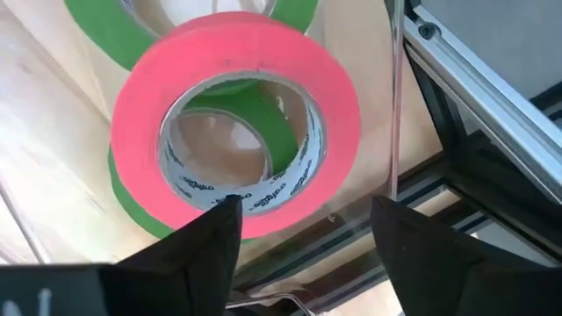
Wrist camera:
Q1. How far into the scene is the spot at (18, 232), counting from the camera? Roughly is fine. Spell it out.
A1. Two hundred seven millimetres.

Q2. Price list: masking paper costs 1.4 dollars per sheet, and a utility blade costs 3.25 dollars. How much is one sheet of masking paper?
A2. 1.4 dollars

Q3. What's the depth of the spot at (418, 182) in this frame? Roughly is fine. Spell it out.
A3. Two hundred eighteen millimetres.

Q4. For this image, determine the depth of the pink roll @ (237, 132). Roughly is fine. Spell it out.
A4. One hundred ninety-eight millimetres.

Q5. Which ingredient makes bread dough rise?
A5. Yeast

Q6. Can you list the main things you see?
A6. Pink and green tape rolls, black gripper fingers, a metal rail

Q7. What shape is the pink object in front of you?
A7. It is a round ring with an open hole in the middle.

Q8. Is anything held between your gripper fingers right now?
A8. No, my fingers are apart with nothing gripped between them.

